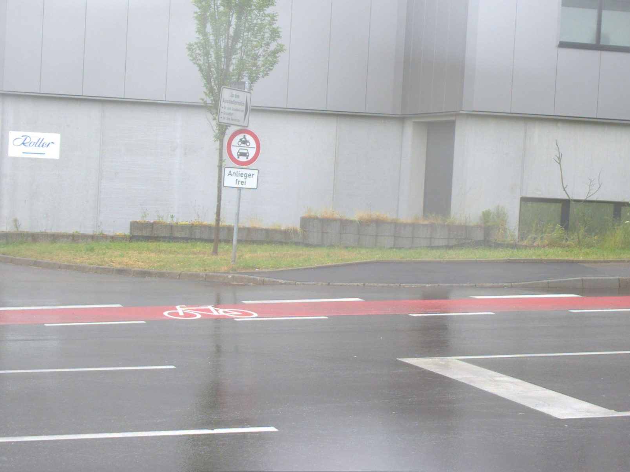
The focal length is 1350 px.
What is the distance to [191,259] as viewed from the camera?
22471 millimetres

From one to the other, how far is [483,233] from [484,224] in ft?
0.93

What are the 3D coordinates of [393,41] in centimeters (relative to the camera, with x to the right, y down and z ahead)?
(196, -484, 3370)

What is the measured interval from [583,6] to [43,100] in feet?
42.3

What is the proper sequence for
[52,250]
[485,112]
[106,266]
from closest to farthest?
[106,266] < [52,250] < [485,112]

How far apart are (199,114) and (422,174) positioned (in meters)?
5.69

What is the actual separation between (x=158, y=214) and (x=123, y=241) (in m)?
6.43

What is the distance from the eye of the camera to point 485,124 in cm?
2930

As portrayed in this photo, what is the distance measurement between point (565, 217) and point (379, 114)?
527cm

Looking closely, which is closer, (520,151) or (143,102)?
(520,151)

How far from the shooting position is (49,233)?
2724 cm

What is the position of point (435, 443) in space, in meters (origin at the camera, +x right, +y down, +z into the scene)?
(0.74, 1.26, 8.27)

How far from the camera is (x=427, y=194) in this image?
3356cm

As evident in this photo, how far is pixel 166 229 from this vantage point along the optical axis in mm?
27707

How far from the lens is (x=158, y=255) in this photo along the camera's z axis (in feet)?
79.0

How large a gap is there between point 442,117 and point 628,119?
4377 millimetres

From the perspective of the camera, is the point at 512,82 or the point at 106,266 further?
the point at 512,82

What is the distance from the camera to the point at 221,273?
2012cm

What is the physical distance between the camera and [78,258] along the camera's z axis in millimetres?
23146

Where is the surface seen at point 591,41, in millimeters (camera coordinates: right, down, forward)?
(6050, -4236, 29576)

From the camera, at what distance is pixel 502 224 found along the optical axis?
95.6 ft

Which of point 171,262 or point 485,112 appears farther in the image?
point 485,112

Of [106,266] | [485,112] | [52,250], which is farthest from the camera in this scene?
[485,112]
